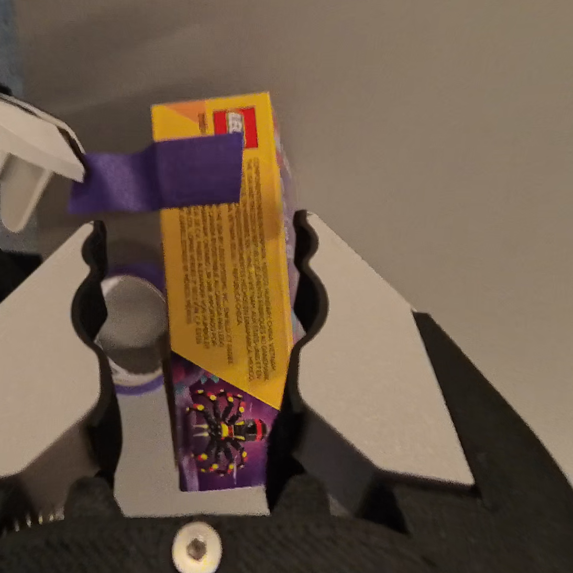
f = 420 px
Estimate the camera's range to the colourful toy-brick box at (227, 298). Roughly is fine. The camera is 157 mm from the colourful toy-brick box at (227, 298).
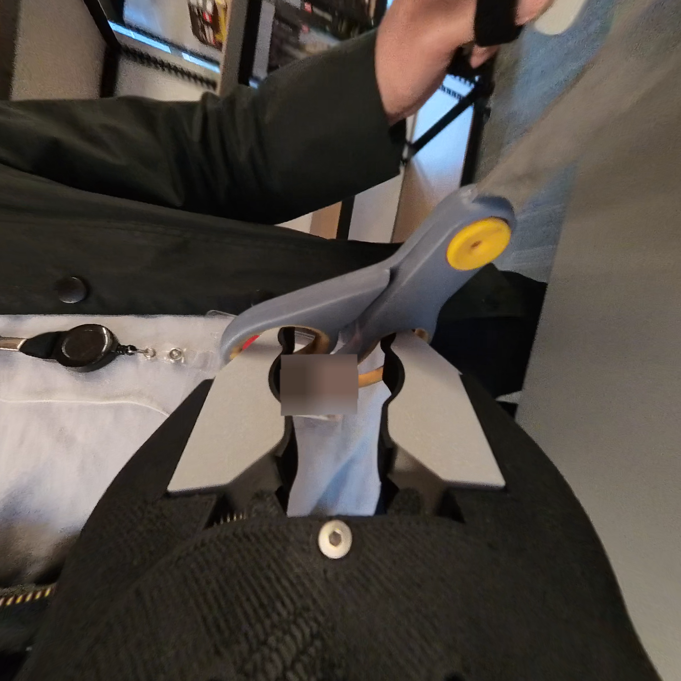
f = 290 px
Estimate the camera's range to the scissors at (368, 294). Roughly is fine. The camera is 97 mm from the scissors at (368, 294).
